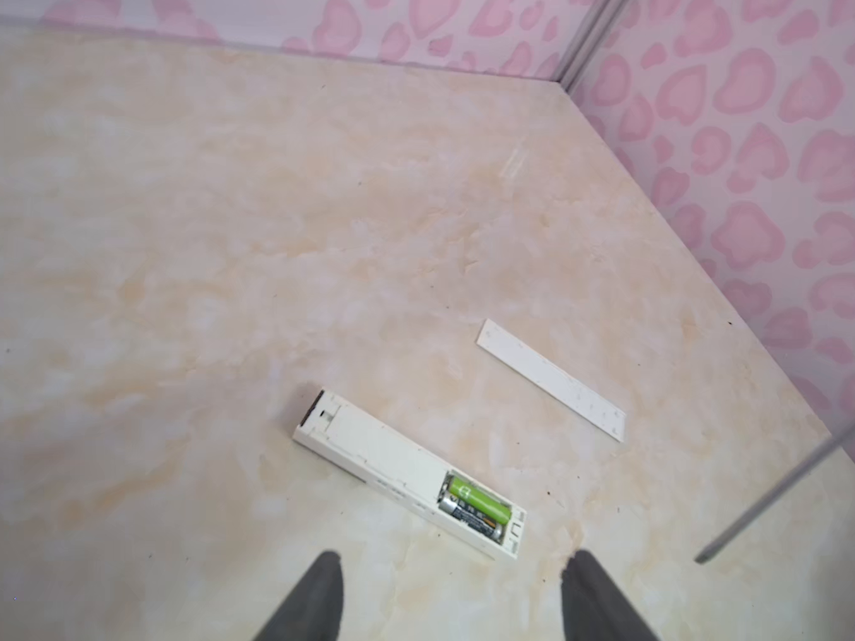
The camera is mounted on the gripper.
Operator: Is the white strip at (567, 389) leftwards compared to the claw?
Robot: No.
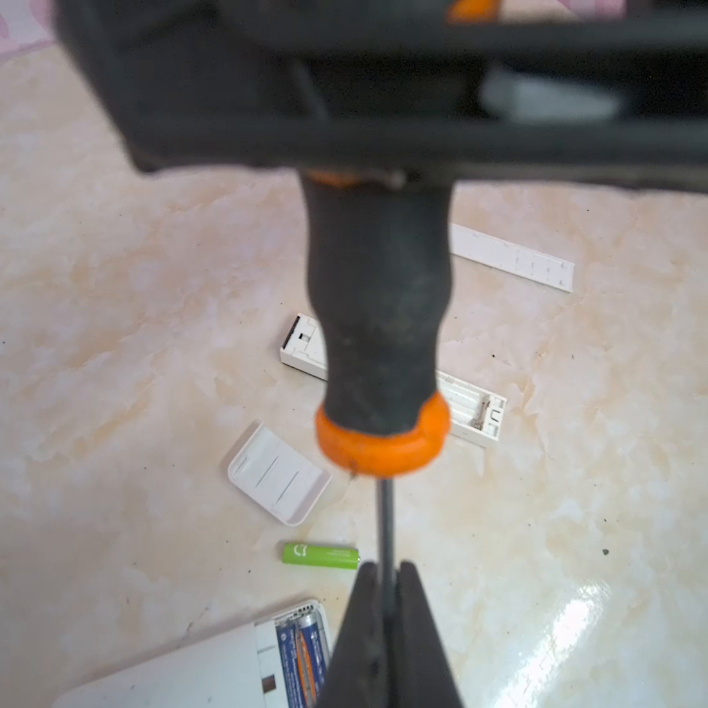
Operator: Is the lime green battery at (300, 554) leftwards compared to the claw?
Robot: Yes.
